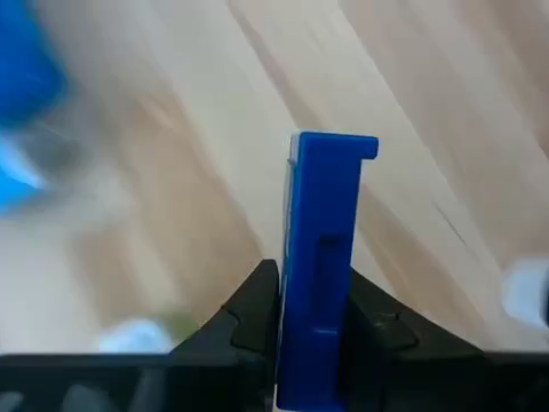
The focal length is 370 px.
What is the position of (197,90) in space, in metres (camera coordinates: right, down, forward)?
(-0.038, -0.057, 0.183)

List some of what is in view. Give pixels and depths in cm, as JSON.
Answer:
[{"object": "blue digital timer", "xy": [327, 218], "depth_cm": 7.4}]

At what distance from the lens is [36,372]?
0.03 m

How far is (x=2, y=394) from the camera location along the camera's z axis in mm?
35

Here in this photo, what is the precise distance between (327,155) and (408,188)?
11.3 cm

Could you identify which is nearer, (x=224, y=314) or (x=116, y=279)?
(x=224, y=314)

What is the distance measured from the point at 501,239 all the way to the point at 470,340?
0.157 ft

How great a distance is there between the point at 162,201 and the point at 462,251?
0.469 feet

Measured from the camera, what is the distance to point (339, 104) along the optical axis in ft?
0.58

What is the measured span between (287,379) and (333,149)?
48mm

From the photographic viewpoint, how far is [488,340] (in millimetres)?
167

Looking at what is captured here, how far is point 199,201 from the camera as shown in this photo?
179mm

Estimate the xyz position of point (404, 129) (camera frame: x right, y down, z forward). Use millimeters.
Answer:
(61, -36, 176)

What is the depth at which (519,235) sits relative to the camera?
16.9cm

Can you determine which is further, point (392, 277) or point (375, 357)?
point (392, 277)

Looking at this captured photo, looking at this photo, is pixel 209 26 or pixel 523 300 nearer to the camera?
pixel 523 300

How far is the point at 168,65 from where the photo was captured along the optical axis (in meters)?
0.18

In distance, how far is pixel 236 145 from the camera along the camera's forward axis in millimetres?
180
